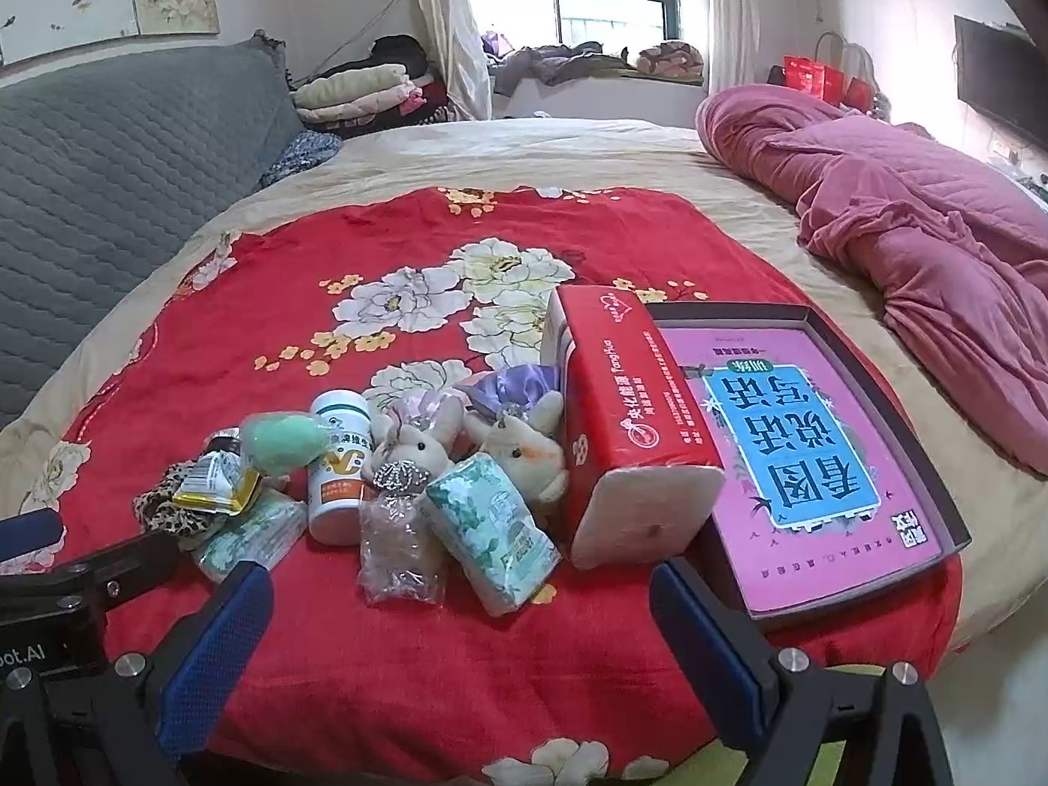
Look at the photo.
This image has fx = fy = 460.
End to end, the green floral tissue pack at 475,507 spans about 7.5 cm.
The estimated distance from the red floral blanket at 429,286 to the green floral tissue pack at 475,507 is 36.4 cm.
Relative to the camera, the green floral tissue pack at 475,507 sits at a depth of 22.2 cm.
